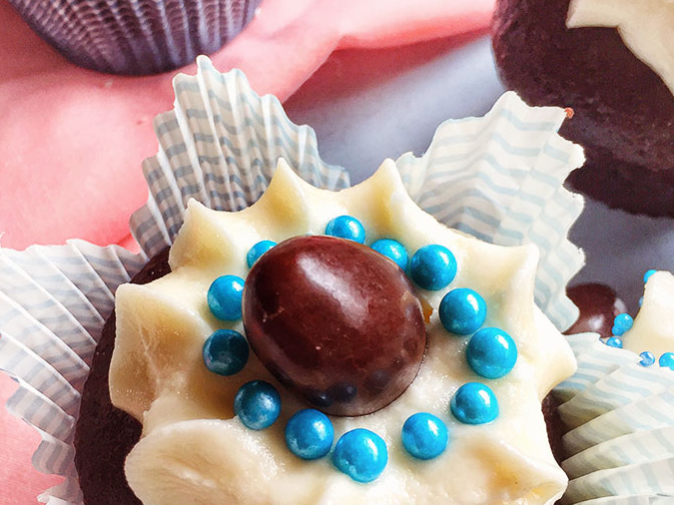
I'm curious how wide the chocolate egg candy @ column 334, row 323 is. (Unit: m)
0.024 m
i need the depth for the chocolate egg candy @ column 334, row 323
[a] 0.042 m
[b] 0.179 m
[c] 0.087 m
[b]
